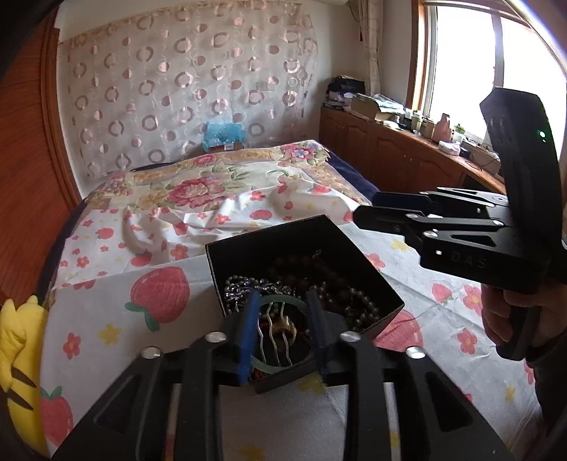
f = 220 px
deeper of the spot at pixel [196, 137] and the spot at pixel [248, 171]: the spot at pixel [196, 137]
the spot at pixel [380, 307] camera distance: 17 cm
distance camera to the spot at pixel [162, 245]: 59 cm
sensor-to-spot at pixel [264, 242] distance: 21 cm
